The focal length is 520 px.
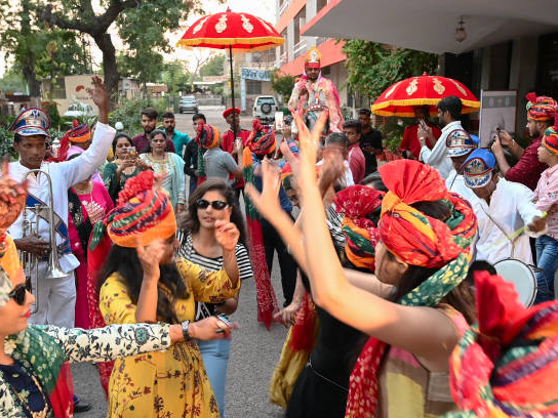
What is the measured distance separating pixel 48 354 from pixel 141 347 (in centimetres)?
32

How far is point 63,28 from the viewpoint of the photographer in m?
21.7

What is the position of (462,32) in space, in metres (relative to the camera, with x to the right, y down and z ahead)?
(3.53, -3.41, 10.03)

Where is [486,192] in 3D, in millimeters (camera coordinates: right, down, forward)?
(1576, -128, 3947)

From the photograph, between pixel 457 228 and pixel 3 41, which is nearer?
pixel 457 228

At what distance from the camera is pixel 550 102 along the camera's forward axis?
537 centimetres

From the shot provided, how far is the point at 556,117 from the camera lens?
4824 mm

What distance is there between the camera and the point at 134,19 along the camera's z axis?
20.7 m

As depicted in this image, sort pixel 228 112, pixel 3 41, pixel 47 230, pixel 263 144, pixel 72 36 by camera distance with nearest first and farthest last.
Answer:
pixel 47 230 < pixel 263 144 < pixel 228 112 < pixel 3 41 < pixel 72 36

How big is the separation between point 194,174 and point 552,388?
6359 millimetres

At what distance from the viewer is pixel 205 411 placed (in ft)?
7.83

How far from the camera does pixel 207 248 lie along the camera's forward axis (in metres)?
3.36

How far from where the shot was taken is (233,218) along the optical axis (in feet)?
12.2

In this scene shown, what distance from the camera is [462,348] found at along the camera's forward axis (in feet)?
3.59

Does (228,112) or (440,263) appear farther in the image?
(228,112)

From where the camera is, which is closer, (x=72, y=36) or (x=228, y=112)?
(x=228, y=112)

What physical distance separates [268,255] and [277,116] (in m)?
4.84

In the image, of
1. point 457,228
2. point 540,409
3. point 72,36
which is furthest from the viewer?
point 72,36

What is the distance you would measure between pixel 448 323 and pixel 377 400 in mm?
402

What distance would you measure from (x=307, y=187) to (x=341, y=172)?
4.34 ft

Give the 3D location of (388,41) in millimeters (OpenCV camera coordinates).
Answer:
(2575, -3954, 12250)

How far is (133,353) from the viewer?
1.94 m

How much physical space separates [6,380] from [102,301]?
0.76 metres
